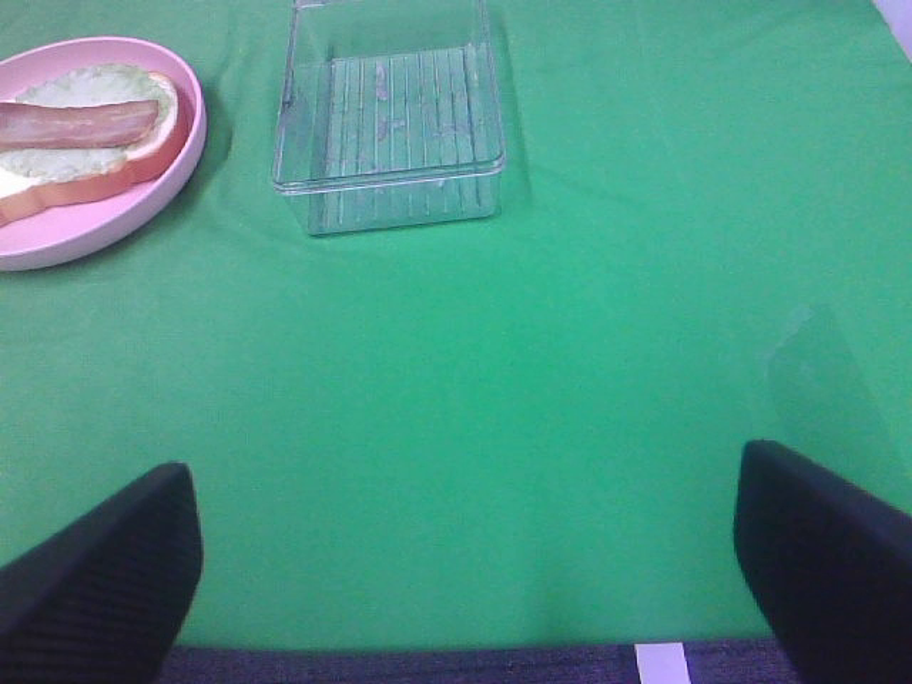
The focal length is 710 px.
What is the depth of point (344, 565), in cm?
32.2
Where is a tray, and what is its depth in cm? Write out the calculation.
Pixel: (392, 134)
Edge pixels: (278, 118), (502, 118)
Size in the image = 502 - 278 = 224 px
True size ≈ 13.9 cm
Depth = focal length * true size / size in the image = 710 * 13.9 / 224 = 44.1 cm
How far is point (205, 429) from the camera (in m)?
0.366
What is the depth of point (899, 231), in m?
0.395
